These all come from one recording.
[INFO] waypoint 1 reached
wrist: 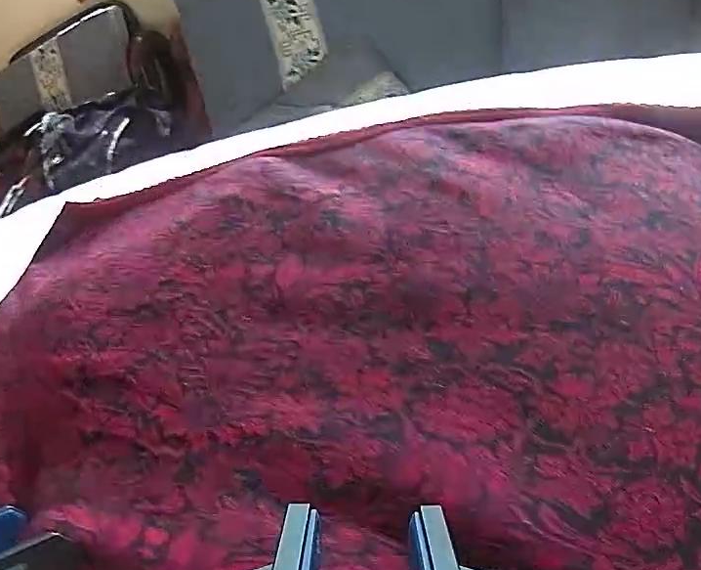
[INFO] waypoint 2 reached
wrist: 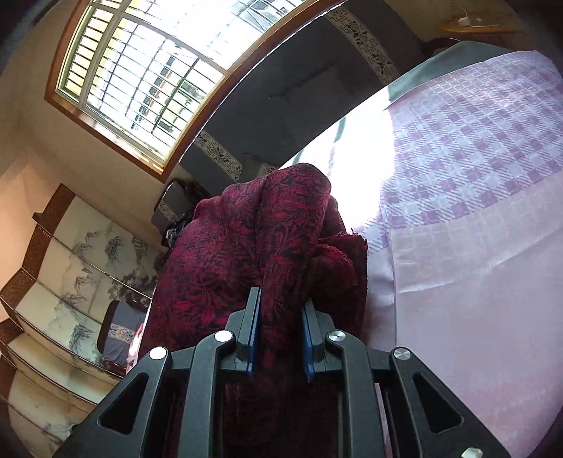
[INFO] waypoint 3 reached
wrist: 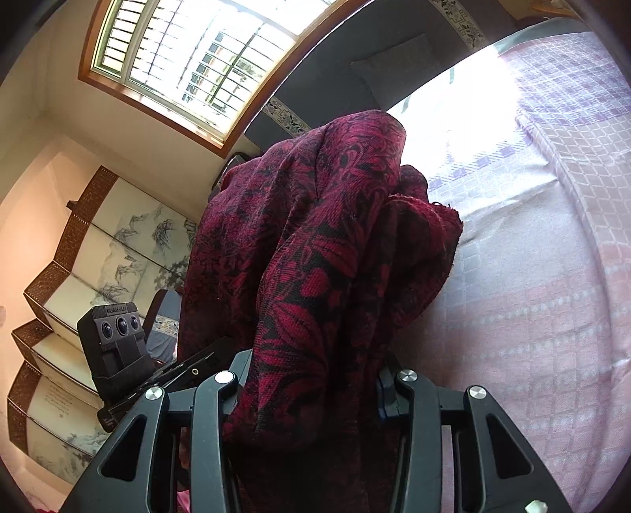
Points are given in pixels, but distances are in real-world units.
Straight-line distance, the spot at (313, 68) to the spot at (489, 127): 110.0 centimeters.
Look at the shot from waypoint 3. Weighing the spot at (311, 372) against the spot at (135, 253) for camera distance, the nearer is the spot at (311, 372).
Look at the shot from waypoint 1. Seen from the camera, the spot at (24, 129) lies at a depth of 140.3 centimeters.
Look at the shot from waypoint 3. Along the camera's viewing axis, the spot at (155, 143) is 146.9 centimeters out.
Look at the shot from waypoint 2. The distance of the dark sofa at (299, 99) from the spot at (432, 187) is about 95.3 centimeters.
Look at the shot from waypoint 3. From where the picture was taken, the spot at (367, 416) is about 8.2 centimeters away.
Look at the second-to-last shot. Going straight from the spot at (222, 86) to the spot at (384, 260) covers 134.3 centimeters.
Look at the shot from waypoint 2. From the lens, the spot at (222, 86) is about 102.9 centimeters away.
